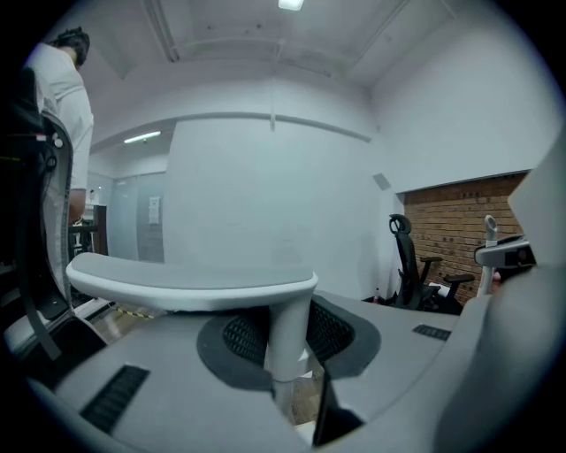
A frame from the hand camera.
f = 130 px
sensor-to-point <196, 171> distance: 1.0 meters.
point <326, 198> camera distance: 1.3 meters.
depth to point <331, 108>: 1.3 meters.
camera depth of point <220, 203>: 1.1 meters.
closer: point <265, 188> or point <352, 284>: Point <265, 188>.
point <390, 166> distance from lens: 1.3 meters.
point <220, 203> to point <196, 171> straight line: 0.4 meters.
